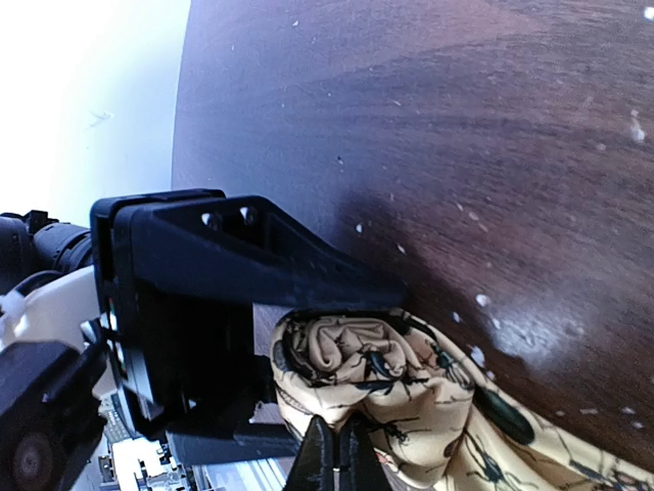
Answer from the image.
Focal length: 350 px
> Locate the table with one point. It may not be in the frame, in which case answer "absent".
(460,153)
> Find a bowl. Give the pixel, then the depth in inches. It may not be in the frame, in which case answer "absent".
absent
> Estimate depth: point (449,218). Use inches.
Somewhere near 3.5 inches.
